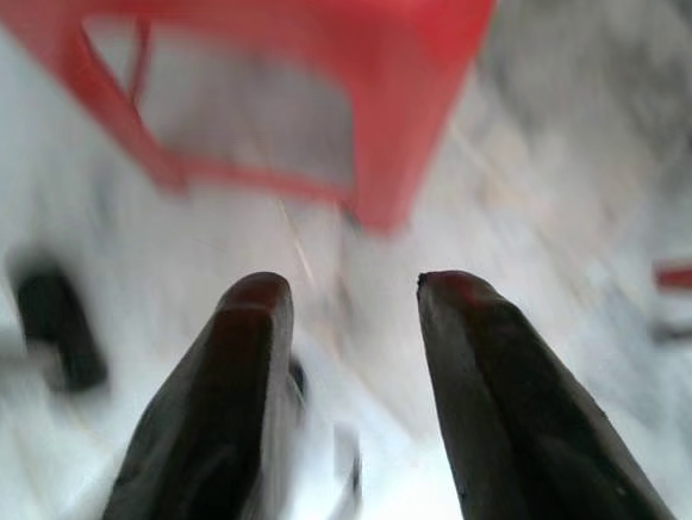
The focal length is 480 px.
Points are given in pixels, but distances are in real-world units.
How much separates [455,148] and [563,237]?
7.50 inches

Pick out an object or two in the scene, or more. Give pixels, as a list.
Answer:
- red stool (319, 79)

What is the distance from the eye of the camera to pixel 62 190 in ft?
2.046

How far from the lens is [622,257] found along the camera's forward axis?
649mm

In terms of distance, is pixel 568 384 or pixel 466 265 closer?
pixel 568 384

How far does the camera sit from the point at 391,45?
196 mm

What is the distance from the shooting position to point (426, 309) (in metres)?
0.096

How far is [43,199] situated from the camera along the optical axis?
2.046 feet

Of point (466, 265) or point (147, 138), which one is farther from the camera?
point (466, 265)

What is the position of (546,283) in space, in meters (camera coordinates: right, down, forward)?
(0.270, 0.031, 0.649)

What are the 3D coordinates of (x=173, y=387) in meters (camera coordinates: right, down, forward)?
(-0.024, 0.017, 0.065)

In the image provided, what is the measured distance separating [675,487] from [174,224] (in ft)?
2.552

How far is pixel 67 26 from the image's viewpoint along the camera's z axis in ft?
0.911

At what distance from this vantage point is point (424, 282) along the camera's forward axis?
0.098 meters

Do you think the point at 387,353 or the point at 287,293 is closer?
the point at 287,293

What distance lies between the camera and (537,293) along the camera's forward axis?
25.57 inches

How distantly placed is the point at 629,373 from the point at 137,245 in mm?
688

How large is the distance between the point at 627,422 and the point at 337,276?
0.445 metres
